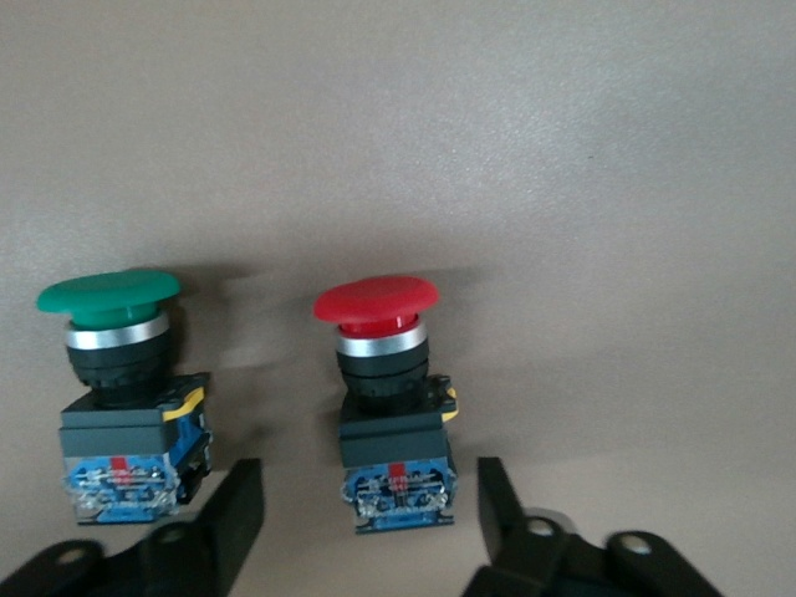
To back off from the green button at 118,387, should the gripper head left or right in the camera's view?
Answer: right
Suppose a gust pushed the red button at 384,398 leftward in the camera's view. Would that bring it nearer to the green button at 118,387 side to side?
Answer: yes
